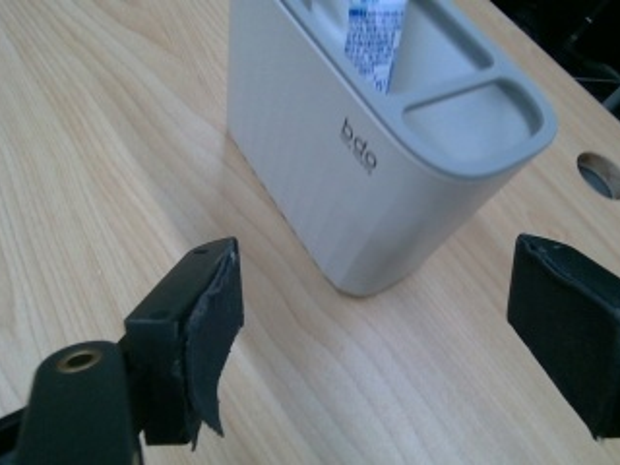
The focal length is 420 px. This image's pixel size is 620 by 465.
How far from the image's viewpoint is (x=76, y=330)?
0.189 m

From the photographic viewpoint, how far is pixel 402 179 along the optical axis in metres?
0.141

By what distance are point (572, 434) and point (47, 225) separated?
287 millimetres

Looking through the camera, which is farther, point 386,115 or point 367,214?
point 367,214

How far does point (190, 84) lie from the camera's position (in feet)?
0.911

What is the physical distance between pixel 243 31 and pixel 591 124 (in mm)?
336

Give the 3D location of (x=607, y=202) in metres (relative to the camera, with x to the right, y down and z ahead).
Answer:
(0.236, -0.024, 0.315)

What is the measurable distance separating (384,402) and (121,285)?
137mm

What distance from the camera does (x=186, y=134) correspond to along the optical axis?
25.7 cm

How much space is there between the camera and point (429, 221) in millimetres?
156

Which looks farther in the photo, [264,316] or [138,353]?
[264,316]

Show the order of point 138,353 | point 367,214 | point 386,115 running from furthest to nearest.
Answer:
point 367,214, point 386,115, point 138,353

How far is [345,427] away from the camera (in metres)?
0.191

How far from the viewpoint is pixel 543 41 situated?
1.742 meters

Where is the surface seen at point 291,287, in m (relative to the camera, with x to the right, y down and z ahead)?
(-0.009, 0.029, 0.221)

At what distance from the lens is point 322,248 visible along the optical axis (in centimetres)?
21.2

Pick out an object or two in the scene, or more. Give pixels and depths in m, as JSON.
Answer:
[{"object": "holder", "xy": [359, 165], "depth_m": 0.155}, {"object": "tube", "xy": [374, 37], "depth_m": 0.174}]

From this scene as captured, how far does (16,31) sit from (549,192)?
372 millimetres
